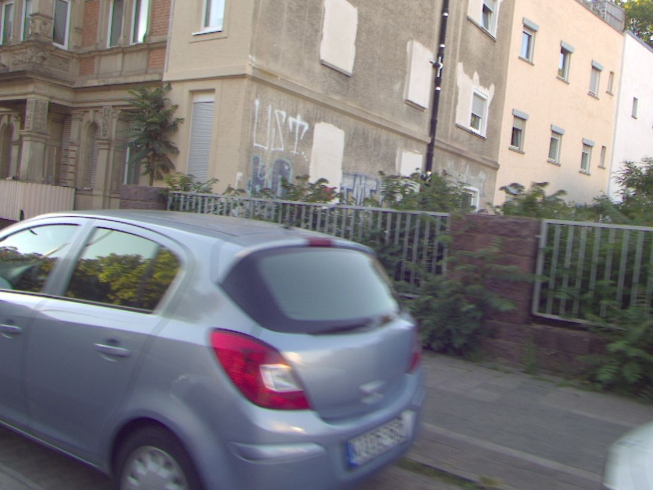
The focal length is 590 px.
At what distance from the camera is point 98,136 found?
17021 mm

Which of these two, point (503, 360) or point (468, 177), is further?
point (468, 177)

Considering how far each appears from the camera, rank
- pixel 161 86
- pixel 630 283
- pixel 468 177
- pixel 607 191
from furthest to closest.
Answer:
pixel 607 191
pixel 468 177
pixel 161 86
pixel 630 283

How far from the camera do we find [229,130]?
1317 cm

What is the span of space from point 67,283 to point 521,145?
2378 cm

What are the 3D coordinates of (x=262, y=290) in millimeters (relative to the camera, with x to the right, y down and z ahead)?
(-282, 198, 2696)

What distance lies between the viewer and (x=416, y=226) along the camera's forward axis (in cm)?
843

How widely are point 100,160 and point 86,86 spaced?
203 cm

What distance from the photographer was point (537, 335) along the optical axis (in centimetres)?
635

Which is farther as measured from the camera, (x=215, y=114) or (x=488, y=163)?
(x=488, y=163)

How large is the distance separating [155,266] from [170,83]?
12657 millimetres

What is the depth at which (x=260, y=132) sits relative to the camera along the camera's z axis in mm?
13420

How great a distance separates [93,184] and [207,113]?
535cm

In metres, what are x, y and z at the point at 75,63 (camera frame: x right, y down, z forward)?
(-7.01, -4.92, 17.44)

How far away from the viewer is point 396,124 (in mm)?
17502

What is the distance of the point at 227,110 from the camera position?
1324 centimetres

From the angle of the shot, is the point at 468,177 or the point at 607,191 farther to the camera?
the point at 607,191

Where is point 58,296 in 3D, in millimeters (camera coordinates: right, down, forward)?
(-1389, 260, 3236)

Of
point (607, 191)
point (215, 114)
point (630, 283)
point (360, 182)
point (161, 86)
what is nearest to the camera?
point (630, 283)

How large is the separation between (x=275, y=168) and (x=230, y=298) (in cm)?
1150

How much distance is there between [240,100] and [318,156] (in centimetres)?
269

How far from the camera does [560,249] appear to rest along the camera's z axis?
670cm

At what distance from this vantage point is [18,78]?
54.1 ft
